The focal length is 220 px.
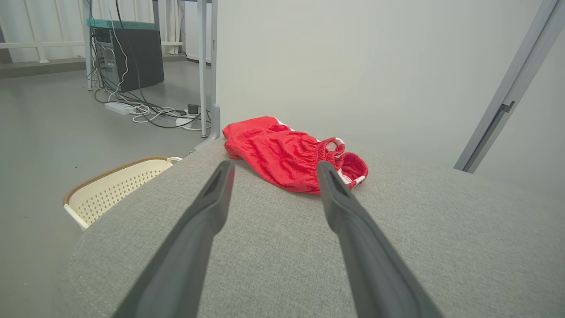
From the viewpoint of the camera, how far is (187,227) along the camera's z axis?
2.77 inches

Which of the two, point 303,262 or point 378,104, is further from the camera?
point 378,104

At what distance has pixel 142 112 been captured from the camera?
4.723ft

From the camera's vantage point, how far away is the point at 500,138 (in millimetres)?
644

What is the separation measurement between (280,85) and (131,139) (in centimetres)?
89.2

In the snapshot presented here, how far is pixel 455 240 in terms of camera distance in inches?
10.29

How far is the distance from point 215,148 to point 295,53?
21.34 inches

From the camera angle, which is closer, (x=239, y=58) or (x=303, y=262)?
(x=303, y=262)

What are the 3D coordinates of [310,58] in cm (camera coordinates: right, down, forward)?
(9.7, -33.9, 76.9)

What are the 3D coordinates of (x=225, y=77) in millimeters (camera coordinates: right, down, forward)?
(-249, -330, 933)

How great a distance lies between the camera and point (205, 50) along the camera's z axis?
100.4 centimetres

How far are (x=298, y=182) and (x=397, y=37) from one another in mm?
622

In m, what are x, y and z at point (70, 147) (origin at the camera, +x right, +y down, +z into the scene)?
(-1.064, -0.031, 1.039)

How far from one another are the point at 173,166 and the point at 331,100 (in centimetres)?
61.5

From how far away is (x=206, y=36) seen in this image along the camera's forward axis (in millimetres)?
965

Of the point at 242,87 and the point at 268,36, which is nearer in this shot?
the point at 268,36

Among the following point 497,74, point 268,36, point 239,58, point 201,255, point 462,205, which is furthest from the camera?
point 239,58

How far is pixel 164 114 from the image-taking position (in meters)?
1.46

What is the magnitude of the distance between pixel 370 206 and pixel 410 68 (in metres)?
0.57

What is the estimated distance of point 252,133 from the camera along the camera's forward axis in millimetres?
401

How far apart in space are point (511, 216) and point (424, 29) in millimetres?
548

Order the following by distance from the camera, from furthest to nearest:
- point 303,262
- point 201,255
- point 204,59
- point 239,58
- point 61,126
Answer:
point 61,126, point 204,59, point 239,58, point 303,262, point 201,255

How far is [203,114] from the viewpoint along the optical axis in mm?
1179
